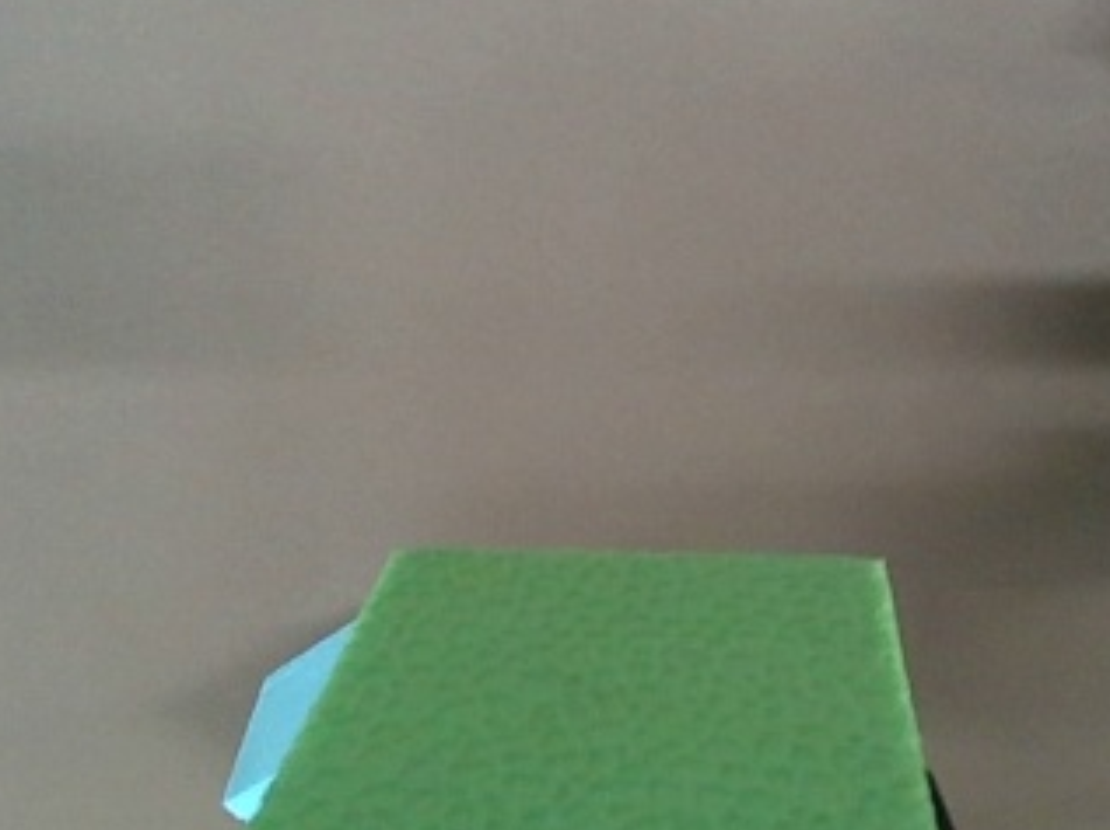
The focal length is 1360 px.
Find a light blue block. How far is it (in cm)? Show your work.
Position in the image: (288, 677)
Edge pixels: (226, 807), (318, 643)
Apparent span = √((318 − 226)² + (807 − 643)²) = 188 px
Real span ≈ 6.1 cm
Distance from the camera = focal length × real span ÷ apparent span = 1360 × 6.1 ÷ 188 = 44.1 cm
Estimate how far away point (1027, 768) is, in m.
0.512
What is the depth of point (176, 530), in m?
0.439
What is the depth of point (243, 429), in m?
0.422
